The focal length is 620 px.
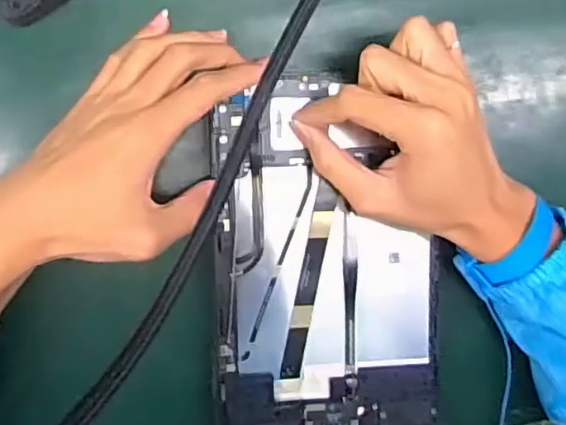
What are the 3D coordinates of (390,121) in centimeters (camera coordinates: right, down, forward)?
(6.0, -5.1, 34.7)

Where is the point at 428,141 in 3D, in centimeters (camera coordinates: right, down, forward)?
(8.0, -3.9, 34.3)

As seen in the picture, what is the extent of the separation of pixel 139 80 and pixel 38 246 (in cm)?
11.3

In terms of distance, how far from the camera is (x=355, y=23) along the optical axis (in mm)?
427

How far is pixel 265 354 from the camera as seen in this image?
41.7cm

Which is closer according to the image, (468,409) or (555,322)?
(555,322)

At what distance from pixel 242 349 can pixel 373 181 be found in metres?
0.142

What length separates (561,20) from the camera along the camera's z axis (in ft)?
1.441

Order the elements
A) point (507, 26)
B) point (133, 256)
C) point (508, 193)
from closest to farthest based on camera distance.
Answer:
point (133, 256), point (508, 193), point (507, 26)

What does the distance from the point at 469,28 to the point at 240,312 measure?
25.2 centimetres

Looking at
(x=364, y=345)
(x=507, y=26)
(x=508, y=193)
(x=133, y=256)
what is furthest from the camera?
(x=364, y=345)

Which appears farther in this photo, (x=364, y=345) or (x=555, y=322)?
(x=364, y=345)

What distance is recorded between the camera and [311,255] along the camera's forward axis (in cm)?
41.4

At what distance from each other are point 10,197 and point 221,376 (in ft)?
0.573

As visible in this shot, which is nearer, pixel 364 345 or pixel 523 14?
pixel 523 14

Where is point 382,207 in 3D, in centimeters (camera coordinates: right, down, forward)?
(6.0, -0.3, 37.8)

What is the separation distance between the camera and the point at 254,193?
40.2 centimetres

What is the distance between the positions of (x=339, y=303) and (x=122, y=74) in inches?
11.62

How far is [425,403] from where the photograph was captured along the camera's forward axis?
0.428 metres

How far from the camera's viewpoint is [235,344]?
0.412m

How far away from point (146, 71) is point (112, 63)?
0.080 ft

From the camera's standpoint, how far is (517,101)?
1.454 feet

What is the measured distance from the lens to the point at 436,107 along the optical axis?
1.138 feet
